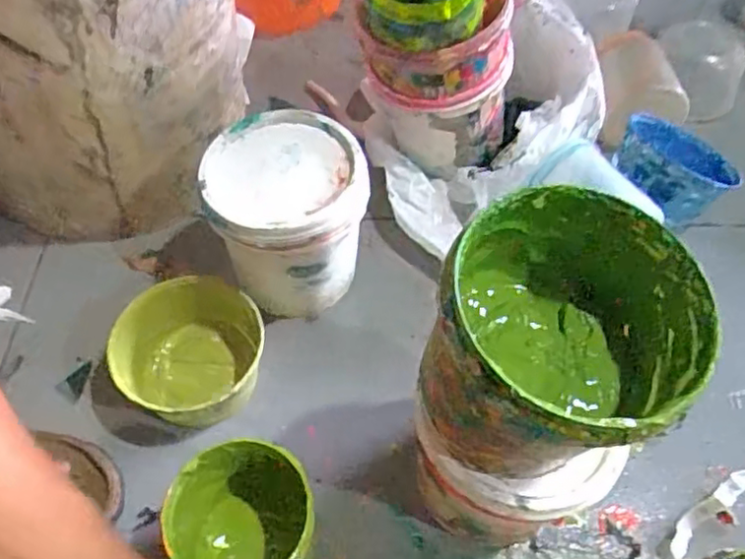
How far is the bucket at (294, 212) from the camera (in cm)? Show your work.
Endpoints: (287, 108), (287, 318)
Actual size ~ 17.4 cm
Size in pixels = 318 - 108 = 210 px
Focal length ~ 670 px
Depth = focal length * actual size / size in pixels = 670 * 17.4 / 210 = 55.5 cm
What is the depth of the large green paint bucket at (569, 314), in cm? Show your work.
Endpoints: (424, 347), (720, 347)
Actual size ~ 15.4 cm
Size in pixels = 720 - 424 = 296 px
Depth = focal length * actual size / size in pixels = 670 * 15.4 / 296 = 34.9 cm
